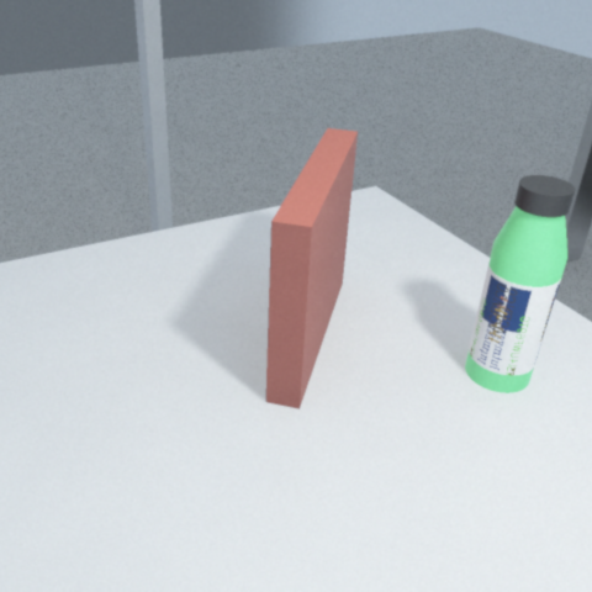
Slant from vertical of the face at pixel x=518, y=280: 1 deg
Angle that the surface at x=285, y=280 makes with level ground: 90 deg
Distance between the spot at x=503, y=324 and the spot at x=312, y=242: 139 millimetres
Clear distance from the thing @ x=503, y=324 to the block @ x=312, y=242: 99 millimetres
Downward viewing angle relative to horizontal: 33 deg
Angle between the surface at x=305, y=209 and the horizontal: 0 deg
